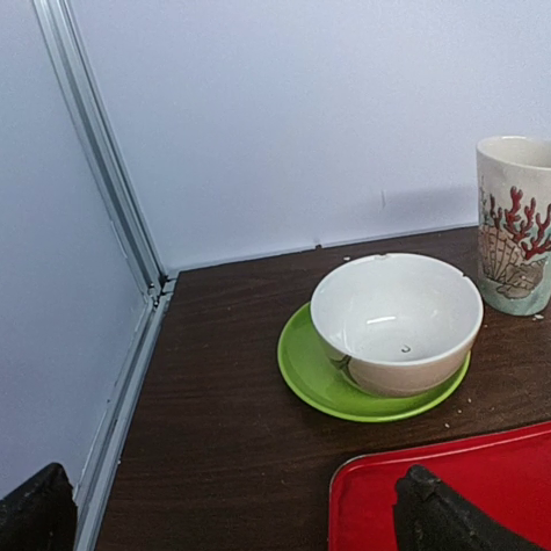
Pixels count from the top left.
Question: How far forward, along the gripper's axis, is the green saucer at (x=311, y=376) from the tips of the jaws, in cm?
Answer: 16.7 cm

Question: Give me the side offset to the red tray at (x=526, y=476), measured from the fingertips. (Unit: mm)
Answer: 179 mm right

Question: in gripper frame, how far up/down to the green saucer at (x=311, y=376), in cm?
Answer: 8.8 cm down

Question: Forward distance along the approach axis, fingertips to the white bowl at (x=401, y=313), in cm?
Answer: 19.0 cm

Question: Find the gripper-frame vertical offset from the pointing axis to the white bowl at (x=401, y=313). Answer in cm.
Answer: 4.8 cm down

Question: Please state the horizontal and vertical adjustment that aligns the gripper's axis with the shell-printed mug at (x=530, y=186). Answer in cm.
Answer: 20.9 cm right and 6.6 cm up

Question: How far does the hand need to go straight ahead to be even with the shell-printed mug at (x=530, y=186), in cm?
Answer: 16.2 cm

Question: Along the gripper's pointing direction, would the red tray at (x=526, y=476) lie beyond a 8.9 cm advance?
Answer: No

